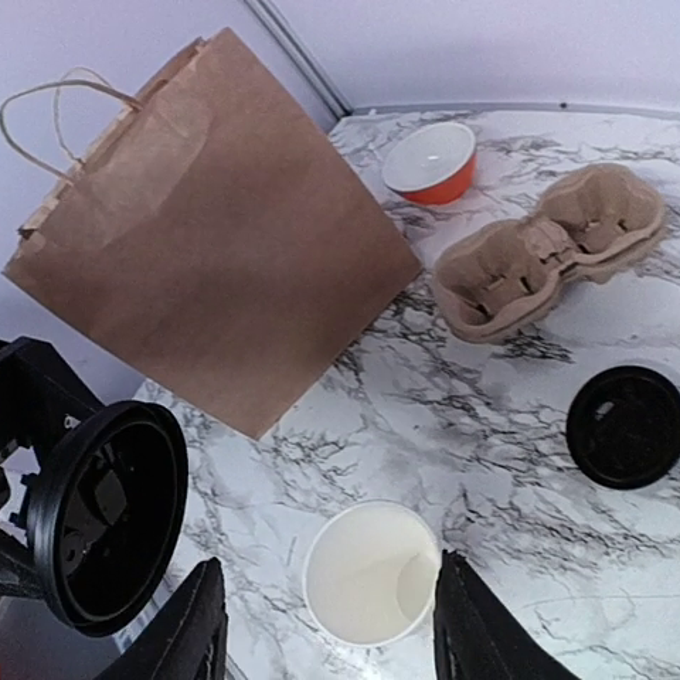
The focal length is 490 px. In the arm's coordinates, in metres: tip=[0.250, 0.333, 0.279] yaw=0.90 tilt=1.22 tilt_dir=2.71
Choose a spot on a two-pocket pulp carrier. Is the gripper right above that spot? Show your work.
Two-pocket pulp carrier: at (548, 248)
Spot straight below the gripper: (544, 625)
Gap right in the picture ≈ 0.082 m
Gap up in the picture ≈ 0.258 m
Picture right, in the arm's axes = (cos(yaw), sin(yaw)) = (cos(0.90), sin(0.90)) = (0.622, 0.783)
Picture up, in the arm's axes = (-sin(yaw), cos(yaw)) = (-0.783, 0.622)
Move = gap right · picture right + gap up · picture up = 0.082 · (0.622, 0.783) + 0.258 · (-0.783, 0.622) = (-0.151, 0.225) m
Target = tip + move = (0.250, 0.333) + (-0.151, 0.225) = (0.099, 0.558) m
Distance to move = √((-0.151)² + 0.225²) = 0.271 m
Lined up (within 0.02 m)? 0.271 ≥ 0.02, so no
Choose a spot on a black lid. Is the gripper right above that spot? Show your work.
Black lid: at (109, 513)
Spot straight below the gripper: (544, 625)
Gap right in the picture ≈ -0.103 m
Gap up in the picture ≈ 0.035 m
Picture right, in the arm's axes = (cos(yaw), sin(yaw)) = (cos(0.90), sin(0.90)) = (0.622, 0.783)
Picture up, in the arm's axes = (-sin(yaw), cos(yaw)) = (-0.783, 0.622)
Move = gap right · picture right + gap up · picture up = -0.103 · (0.622, 0.783) + 0.035 · (-0.783, 0.622) = (-0.091, -0.059) m
Target = tip + move = (0.250, 0.333) + (-0.091, -0.059) = (0.159, 0.274) m
Distance to move = √((-0.091)² + (-0.059)²) = 0.108 m
Lined up (within 0.02 m)? 0.108 ≥ 0.02, so no
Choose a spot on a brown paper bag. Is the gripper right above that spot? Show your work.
Brown paper bag: at (216, 234)
Spot straight below the gripper: (544, 625)
Gap right in the picture ≈ -0.147 m
Gap up in the picture ≈ 0.288 m
Picture right, in the arm's axes = (cos(yaw), sin(yaw)) = (cos(0.90), sin(0.90)) = (0.622, 0.783)
Picture up, in the arm's axes = (-sin(yaw), cos(yaw)) = (-0.783, 0.622)
Move = gap right · picture right + gap up · picture up = -0.147 · (0.622, 0.783) + 0.288 · (-0.783, 0.622) = (-0.317, 0.064) m
Target = tip + move = (0.250, 0.333) + (-0.317, 0.064) = (-0.067, 0.397) m
Distance to move = √((-0.317)² + 0.064²) = 0.323 m
Lined up (within 0.02 m)? 0.323 ≥ 0.02, so no
